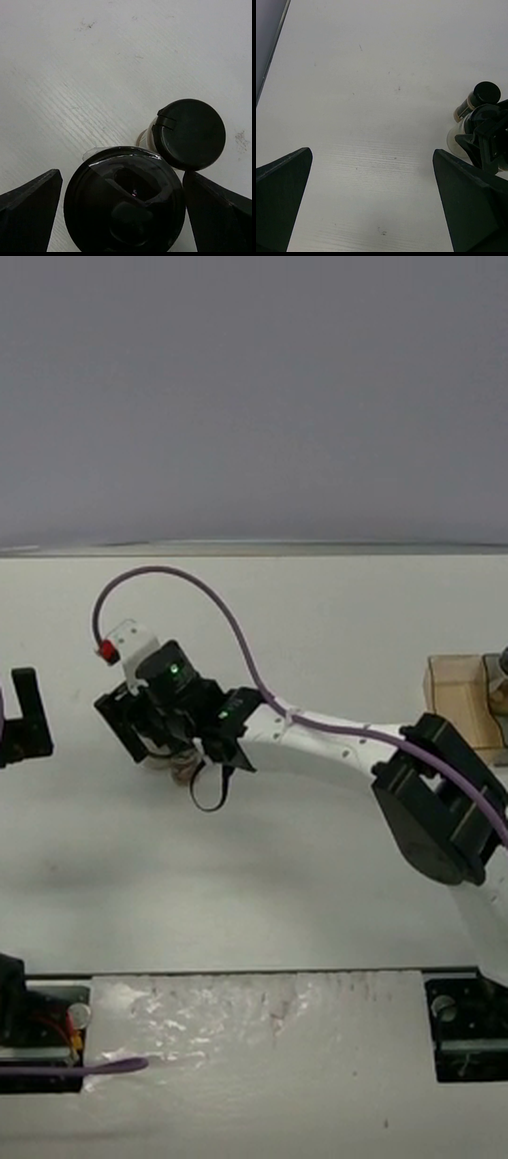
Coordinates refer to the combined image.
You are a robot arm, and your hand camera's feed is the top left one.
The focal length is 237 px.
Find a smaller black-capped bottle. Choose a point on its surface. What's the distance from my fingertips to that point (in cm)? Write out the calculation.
Where the fingertips would meet: pixel (120, 174), depth: about 14.9 cm
Smaller black-capped bottle: pixel (189, 133), depth: about 12.8 cm
Ahead = object depth - fingertip depth = 12.8 - 14.9 = -2.1 cm
Right of the fingertips: about 3.8 cm
Down from the fingertips: about -2.5 cm
Straight-line distance = sqrt(ahead^2 + right^2 + down^2) = sqrt((-2.1)^2 + 3.8^2 + (-2.5)^2) = 5.0 cm
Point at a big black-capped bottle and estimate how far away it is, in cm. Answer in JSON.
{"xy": [124, 214], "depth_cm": 11.1}
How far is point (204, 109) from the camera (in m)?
0.130
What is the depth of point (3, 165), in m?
0.219
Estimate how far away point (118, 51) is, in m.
0.239
